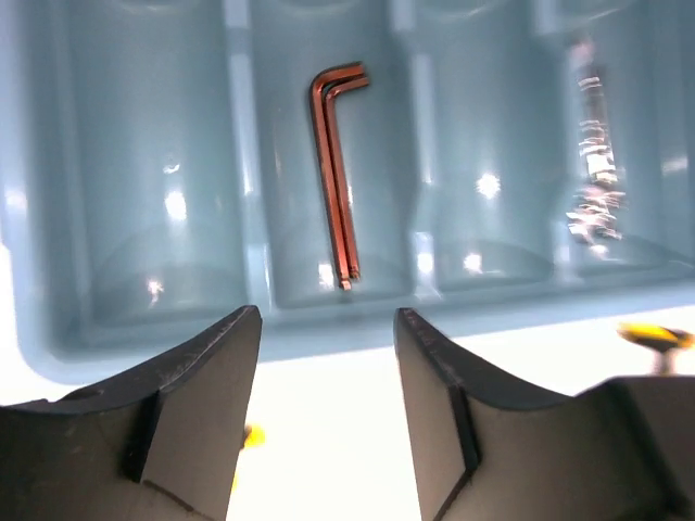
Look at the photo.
Please report the distance between the lens and point [428, 186]. (Unit: millimetres) A rough figure will do. Use a full sentence. -> Looking through the camera, point [428, 186] is about 367 mm away.
If you measured straight from the teal tray at [110, 345] to point [122, 118] with a ruler, what would you get? (Unit: millimetres) A rough figure will do. Use a full sentence. -> From the teal tray at [110, 345] to point [122, 118] it is 164 mm.
how far away is point [181, 40] from the camera in this shot
(Unit: millimetres) A rough figure will do. Use a full sentence. -> Point [181, 40] has a depth from the camera of 318 mm.
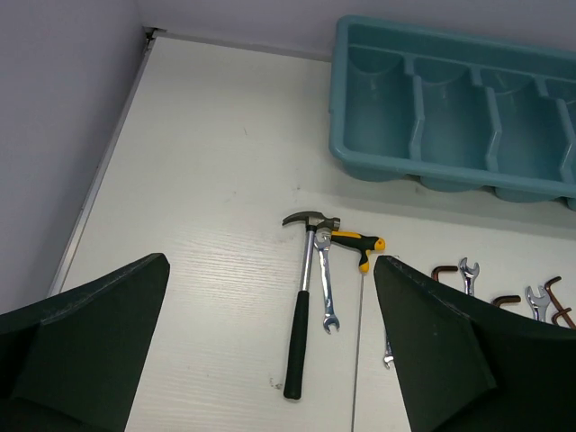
Please report the distance between the lens and the hammer at [304, 306]. (Unit: millimetres) A rough figure will do. Use a full sentence. -> Looking through the camera, the hammer at [304, 306] is about 446 mm away.
If you measured straight from the hammer at [304, 306] to point [161, 240] with a ruler, what would you get? (Unit: millimetres) A rough figure will do. Use a full sentence. -> From the hammer at [304, 306] to point [161, 240] it is 211 mm.
how far away is point [522, 409] from the camera in this shot
(Unit: millimetres) A rough figure will do. Use a full sentence. -> Point [522, 409] has a depth from the camera of 62 mm.
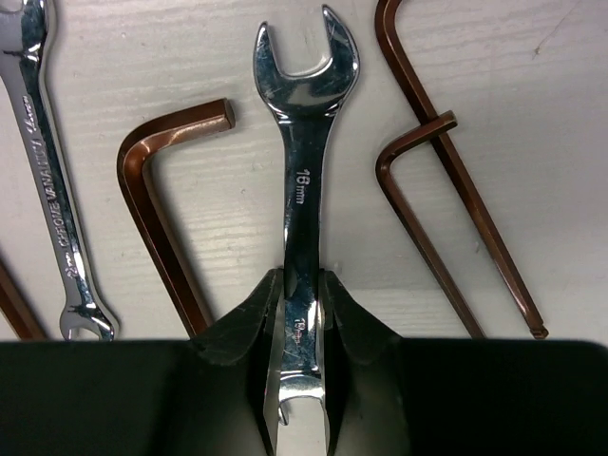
Please report the distance between the lens and the silver wrench at [304, 171]. (Unit: millimetres) A rough figure will do. Use a full sentence. -> Looking through the camera, the silver wrench at [304, 171] is about 128 mm away.
If you measured straight from the silver wrench at [304, 171] to point [196, 266] with a ruler, what would you get? (Unit: millimetres) A rough figure will do. Use a full sentence. -> From the silver wrench at [304, 171] to point [196, 266] it is 59 mm.
how far away is point [289, 100] from the camera in this shot
(Unit: millimetres) A rough figure will do. Use a full sentence. -> Point [289, 100] has a depth from the camera of 120 mm.
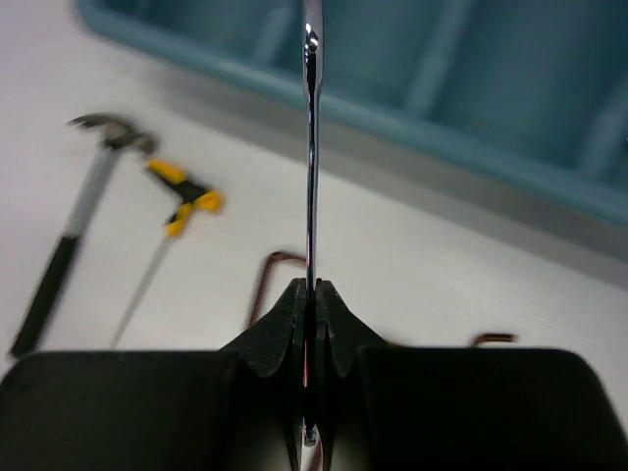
Please report the distance between the lens and point [64, 251]. (Unit: millimetres) A rough figure will do. Use a full sentence. -> Looking through the camera, point [64, 251] is about 349 mm away.
If you measured straight from point [454, 85] to the teal tray at [392, 123] with a ruler, what would you get? (Unit: millimetres) A rough figure will do. Use a full sentence. -> From point [454, 85] to the teal tray at [392, 123] it is 106 mm.
how far away is point [220, 292] from the camera in this shot
(Unit: millimetres) A rough figure will do. Use a full sentence. -> Point [220, 292] has a depth from the camera of 334 mm.
